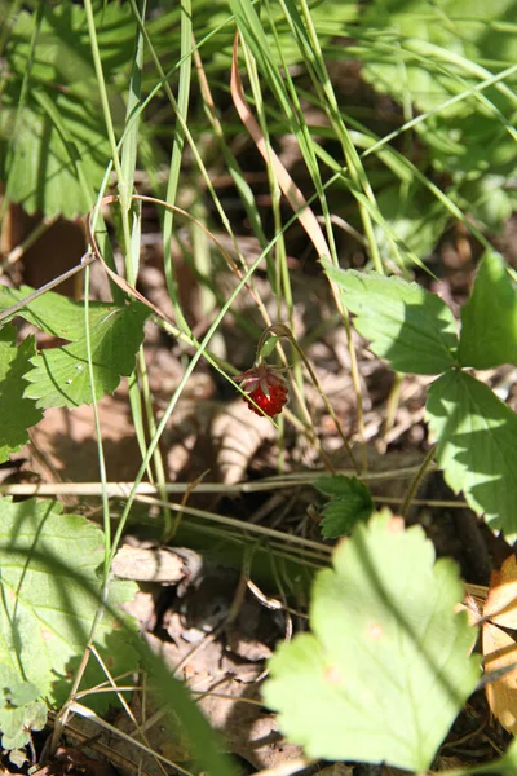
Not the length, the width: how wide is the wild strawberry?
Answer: around 10 mm
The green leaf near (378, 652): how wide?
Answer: around 49 mm
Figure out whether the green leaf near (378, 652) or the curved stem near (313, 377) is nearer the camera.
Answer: the green leaf
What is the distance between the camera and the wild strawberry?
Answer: around 287 mm
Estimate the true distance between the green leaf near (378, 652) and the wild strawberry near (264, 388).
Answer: around 77 mm
